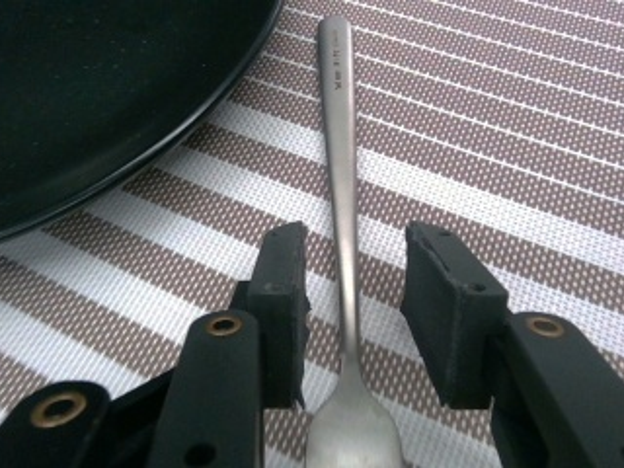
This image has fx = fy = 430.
Depth to the spot at x=195, y=371, please. Round it. Tell me briefly.
Maybe 0.06 m.

Does the spot at x=180, y=213 fall at a range of less than 0.07 m from the camera?
No

Which lies at a shorter distance from the camera: the spot at x=229, y=51 or the spot at x=184, y=32? Answer in a sentence.
The nearer one is the spot at x=229, y=51.

The spot at x=398, y=346 is how far from the camera? Round it. Tell me briefly.
Roughly 0.11 m from the viewpoint.

How far are the spot at x=229, y=51 and the spot at x=392, y=344 from each other? Round it. Answer in a sentence.
It's about 0.10 m.

What's nearer the camera in this picture, the spot at x=392, y=344 or the spot at x=295, y=147? Answer in a sentence.
It's the spot at x=392, y=344.

